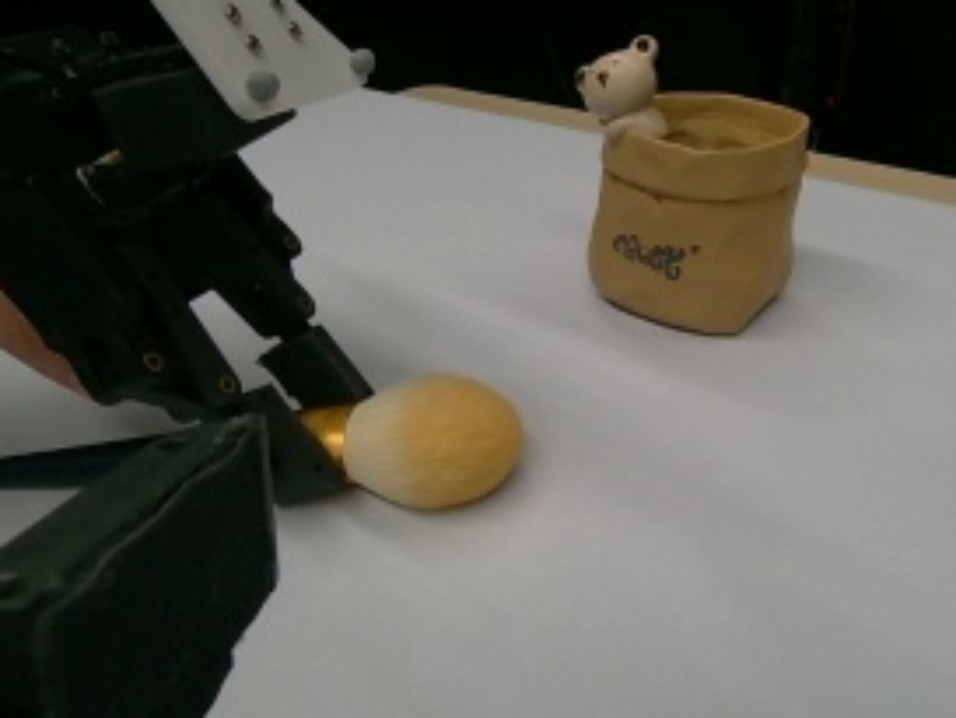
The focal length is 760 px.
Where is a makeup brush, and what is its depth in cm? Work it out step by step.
Pixel: (425, 443)
Opposite edges: (343, 468), (515, 419)
Size in pixels = sqrt((515 - 343)**2 + (468 - 419)**2) = 179 px
Physical size ~ 5.4 cm
Depth = focal length * physical size / size in pixels = 760 * 5.4 / 179 = 22.9 cm
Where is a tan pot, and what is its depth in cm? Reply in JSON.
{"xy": [698, 187], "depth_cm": 27.2}
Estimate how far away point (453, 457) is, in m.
0.225
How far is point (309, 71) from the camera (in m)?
0.187
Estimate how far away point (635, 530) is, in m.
0.224
